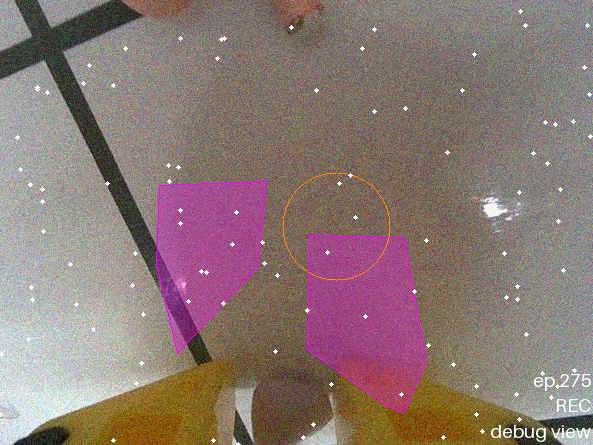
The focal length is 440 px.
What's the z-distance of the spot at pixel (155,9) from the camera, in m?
The spot at pixel (155,9) appears at a camera distance of 0.062 meters.
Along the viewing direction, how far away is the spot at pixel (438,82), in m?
The spot at pixel (438,82) sits 0.067 meters from the camera.
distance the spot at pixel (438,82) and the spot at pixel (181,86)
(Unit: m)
The 3D distance between the spot at pixel (438,82) and the spot at pixel (181,86) comes to 0.041 meters.
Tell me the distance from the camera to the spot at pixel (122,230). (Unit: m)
The range from the camera to the spot at pixel (122,230) is 0.084 meters.
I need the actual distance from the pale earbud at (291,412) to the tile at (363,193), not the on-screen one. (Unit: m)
The segment joining the pale earbud at (291,412) and the tile at (363,193) has a length of 0.048 meters.
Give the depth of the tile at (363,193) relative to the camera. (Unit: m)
Seen from the camera, the tile at (363,193) lies at a depth of 0.076 meters.
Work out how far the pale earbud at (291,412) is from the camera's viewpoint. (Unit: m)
From the lens, the pale earbud at (291,412) is about 0.090 meters away.
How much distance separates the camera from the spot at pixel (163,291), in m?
Relative to the camera, the spot at pixel (163,291) sits at a depth of 0.089 meters.
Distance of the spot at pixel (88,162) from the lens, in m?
The spot at pixel (88,162) lies at roughly 0.079 meters from the camera.
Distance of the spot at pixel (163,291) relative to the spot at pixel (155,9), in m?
distance from the spot at pixel (155,9) to the spot at pixel (163,291) is roughly 0.053 meters
